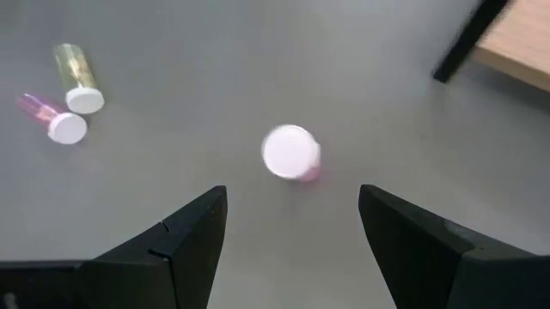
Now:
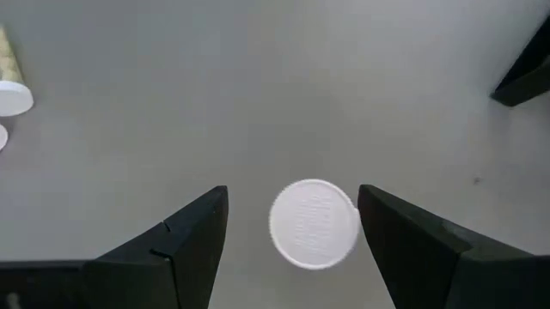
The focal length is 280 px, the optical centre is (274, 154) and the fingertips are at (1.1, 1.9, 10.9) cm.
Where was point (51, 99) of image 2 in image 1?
[119, 99]
